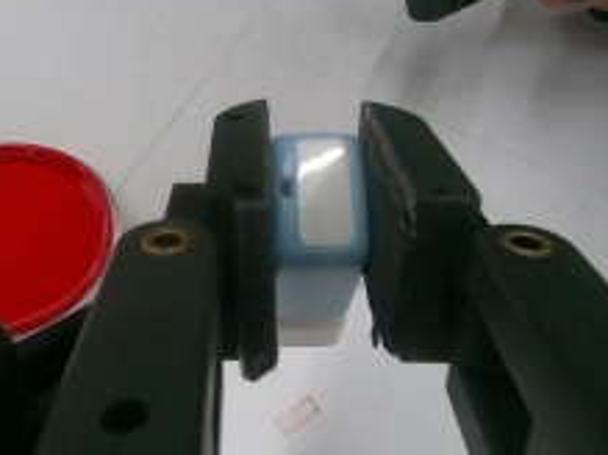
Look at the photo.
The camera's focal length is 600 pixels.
### Compute the depth of the surface at (279, 4) in camera coordinates. Reply in plain English.
Approximately 12.2 inches.

### Compute the depth of the surface at (242, 220) in camera coordinates. Reply in plain English.
Approximately 3.3 inches.

### Compute the depth of the surface at (220, 12) in camera coordinates. Reply in plain English.
Approximately 11.7 inches.

### Compute the depth of the surface at (156, 18) in camera coordinates. Reply in plain English.
Approximately 11.3 inches.

### Compute the depth of the surface at (170, 104) in camera coordinates. Reply in plain English.
Approximately 10.2 inches.

### Compute the depth of the surface at (406, 101) in camera coordinates. Reply in plain English.
Approximately 11.3 inches.

